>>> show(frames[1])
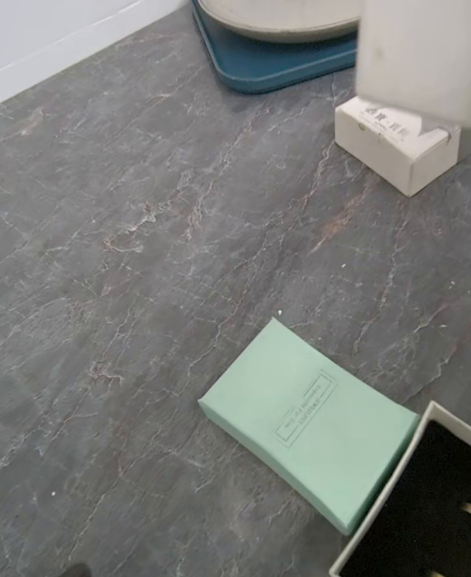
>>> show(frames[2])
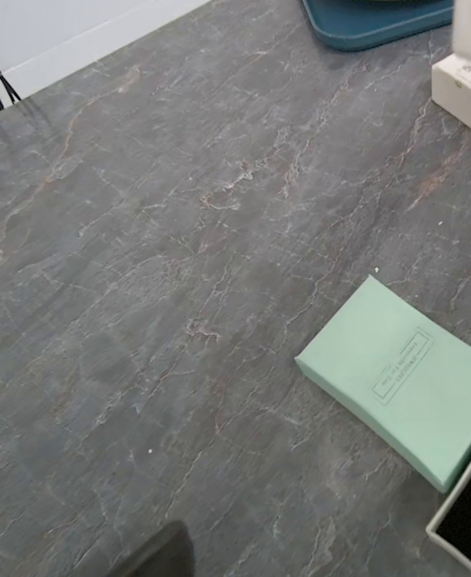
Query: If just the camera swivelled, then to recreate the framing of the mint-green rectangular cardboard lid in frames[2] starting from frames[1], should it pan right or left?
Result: Left
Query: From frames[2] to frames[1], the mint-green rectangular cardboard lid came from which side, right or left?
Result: Right
